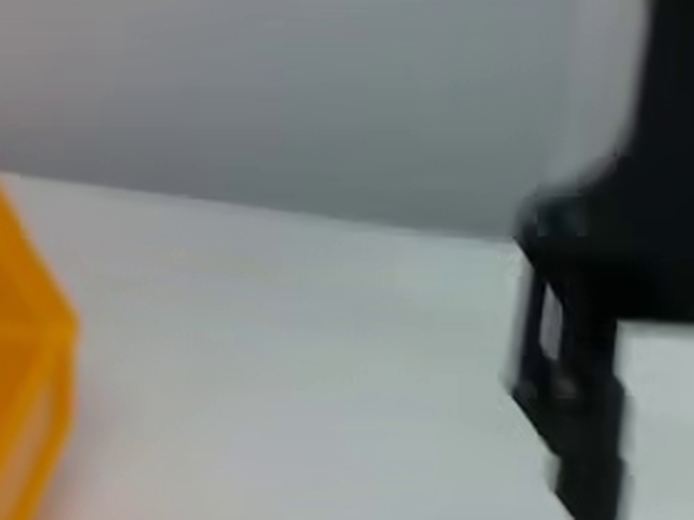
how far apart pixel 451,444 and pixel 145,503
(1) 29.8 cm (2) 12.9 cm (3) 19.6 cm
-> (2)
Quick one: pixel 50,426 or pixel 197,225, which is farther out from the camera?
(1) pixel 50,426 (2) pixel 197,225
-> (2)
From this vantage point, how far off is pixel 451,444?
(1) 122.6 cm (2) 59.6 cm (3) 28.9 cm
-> (2)
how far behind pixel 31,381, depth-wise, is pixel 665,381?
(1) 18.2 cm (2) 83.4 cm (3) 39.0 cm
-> (1)
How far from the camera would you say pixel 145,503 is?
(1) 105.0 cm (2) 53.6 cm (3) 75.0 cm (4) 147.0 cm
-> (2)
